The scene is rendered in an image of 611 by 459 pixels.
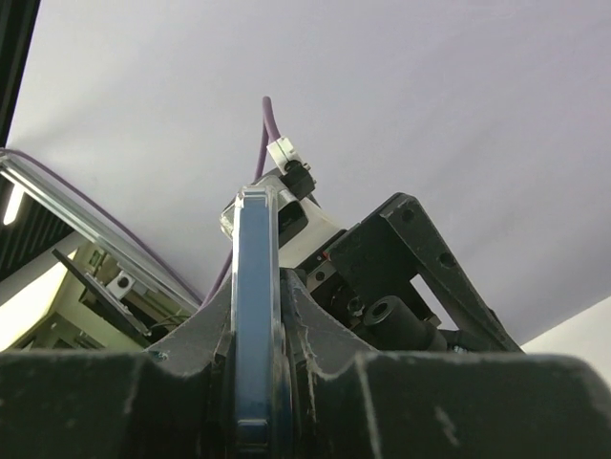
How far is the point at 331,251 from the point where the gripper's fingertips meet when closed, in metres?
0.106

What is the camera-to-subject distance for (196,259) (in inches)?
31.72

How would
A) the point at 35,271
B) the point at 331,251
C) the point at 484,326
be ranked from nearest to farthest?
1. the point at 484,326
2. the point at 331,251
3. the point at 35,271

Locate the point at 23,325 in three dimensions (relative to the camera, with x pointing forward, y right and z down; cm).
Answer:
(372.3, -272.6, 93.0)

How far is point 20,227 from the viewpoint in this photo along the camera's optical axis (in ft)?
11.259

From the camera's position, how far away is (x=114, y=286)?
2.655 ft

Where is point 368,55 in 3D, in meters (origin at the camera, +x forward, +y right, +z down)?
(0.558, 0.082, -0.230)

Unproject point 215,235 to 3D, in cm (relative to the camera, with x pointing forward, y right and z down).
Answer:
(76.6, -17.1, 1.2)

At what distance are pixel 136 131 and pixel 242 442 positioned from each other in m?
0.706

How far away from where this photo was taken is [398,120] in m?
0.593

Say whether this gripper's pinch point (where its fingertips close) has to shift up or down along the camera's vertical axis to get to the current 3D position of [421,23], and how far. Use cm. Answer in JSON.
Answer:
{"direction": "up", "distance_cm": 27.4}

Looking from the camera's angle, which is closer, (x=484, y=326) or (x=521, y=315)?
(x=484, y=326)

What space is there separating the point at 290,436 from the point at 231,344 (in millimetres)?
21

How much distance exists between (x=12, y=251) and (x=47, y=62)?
11.984 ft

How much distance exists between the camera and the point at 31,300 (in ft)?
12.327

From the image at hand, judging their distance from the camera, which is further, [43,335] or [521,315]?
[43,335]

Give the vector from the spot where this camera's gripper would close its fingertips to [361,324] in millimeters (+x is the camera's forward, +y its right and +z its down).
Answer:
(106, 49, 40)

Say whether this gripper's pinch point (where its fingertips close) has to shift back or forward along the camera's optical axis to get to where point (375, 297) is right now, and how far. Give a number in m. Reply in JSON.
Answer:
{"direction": "forward", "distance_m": 0.112}

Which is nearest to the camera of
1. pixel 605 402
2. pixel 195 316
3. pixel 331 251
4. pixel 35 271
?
pixel 605 402

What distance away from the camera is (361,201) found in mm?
665

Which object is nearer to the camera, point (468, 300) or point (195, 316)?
point (195, 316)

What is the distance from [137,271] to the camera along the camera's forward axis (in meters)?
0.817

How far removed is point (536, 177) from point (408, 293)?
42.9cm

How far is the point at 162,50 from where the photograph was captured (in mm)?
608

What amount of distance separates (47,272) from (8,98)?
2.061 meters

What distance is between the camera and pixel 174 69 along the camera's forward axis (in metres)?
0.620

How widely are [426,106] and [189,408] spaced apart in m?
0.586
